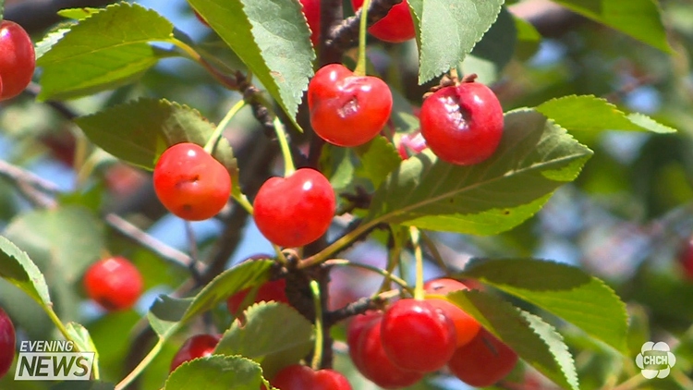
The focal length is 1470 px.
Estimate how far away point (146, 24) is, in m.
0.370
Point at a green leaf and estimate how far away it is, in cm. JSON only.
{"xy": [484, 181], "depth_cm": 36.5}
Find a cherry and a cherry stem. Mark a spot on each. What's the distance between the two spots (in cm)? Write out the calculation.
Cherry: pixel (462, 123), depth ≈ 34.8 cm
Cherry stem: pixel (317, 326), depth ≈ 37.0 cm
Difference in the image plane ≈ 6.1 cm
Depth difference = 37.0 − 34.8 = 2.2 cm
Distance = √(difference in the image plane² + depth difference²) = √(6.1² + 2.2²) = 6.5 cm
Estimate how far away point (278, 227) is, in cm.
34.6
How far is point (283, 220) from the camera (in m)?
0.345
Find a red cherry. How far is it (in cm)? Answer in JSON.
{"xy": [347, 105], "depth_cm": 34.5}
